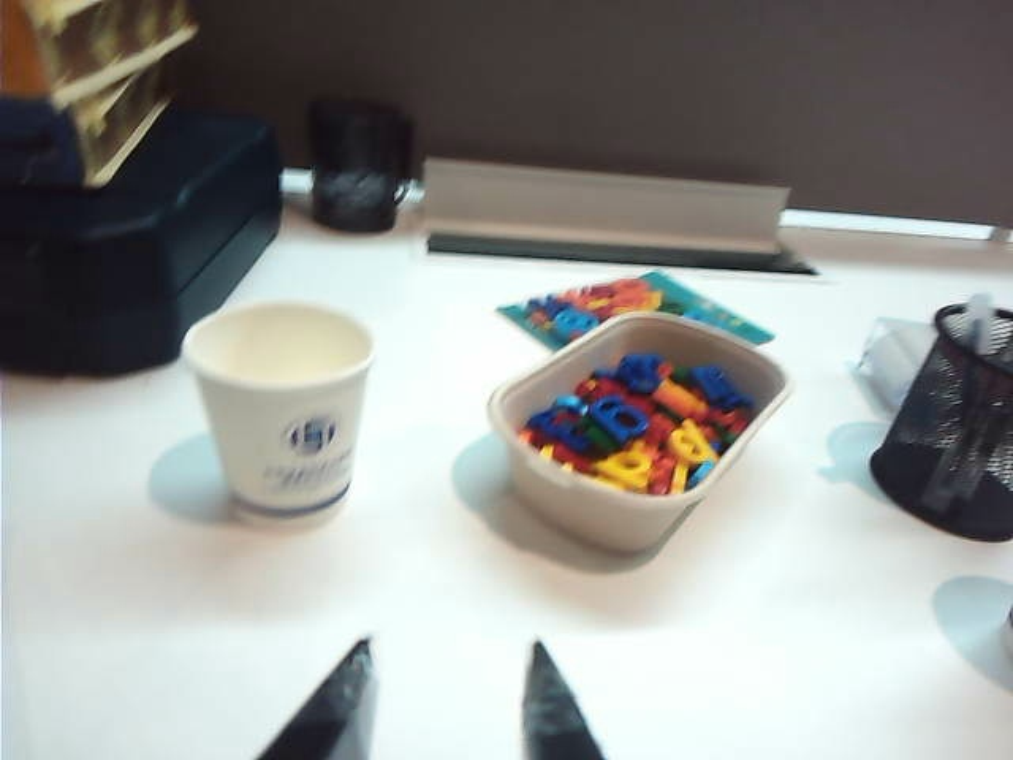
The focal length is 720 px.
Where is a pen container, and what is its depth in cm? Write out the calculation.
Location: (952, 428)
Edge pixels: (940, 309), (940, 529)
Size in pixels = 529 − 309 = 220 px
Actual size ≈ 11.7 cm
Depth = focal length × actual size / size in pixels = 720 × 11.7 / 220 = 38.3 cm
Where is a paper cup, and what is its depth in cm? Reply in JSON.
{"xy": [285, 404], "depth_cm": 27.5}
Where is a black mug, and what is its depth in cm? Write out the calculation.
Location: (361, 163)
Edge pixels: (360, 98), (360, 233)
Size in pixels = 233 − 98 = 135 px
Actual size ≈ 11.8 cm
Depth = focal length × actual size / size in pixels = 720 × 11.8 / 135 = 62.9 cm
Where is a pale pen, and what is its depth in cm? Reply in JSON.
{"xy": [978, 325], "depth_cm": 35.4}
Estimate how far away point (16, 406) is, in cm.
37.2
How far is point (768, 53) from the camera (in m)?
0.683
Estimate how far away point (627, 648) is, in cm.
29.3
